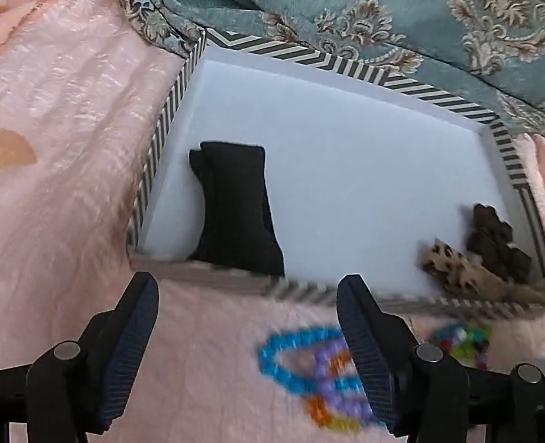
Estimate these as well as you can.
**In this picture, how far from the camera is the brown scrunchie near (496, 246) (m)?**
0.261 metres.

**Camera distance of the fan-shaped gold earring near (6, 149) (m)?**
0.232 metres.

**What distance separates the striped-rim white box near (346, 69) from the camera (m)?**
0.326 metres.

**Tell me if the spot at pixel (321, 73) is nearer to the camera than 0.6 metres. True or false?**
True.

**Depth estimate for the spot at pixel (260, 41), please. (in m)**
0.308 metres.

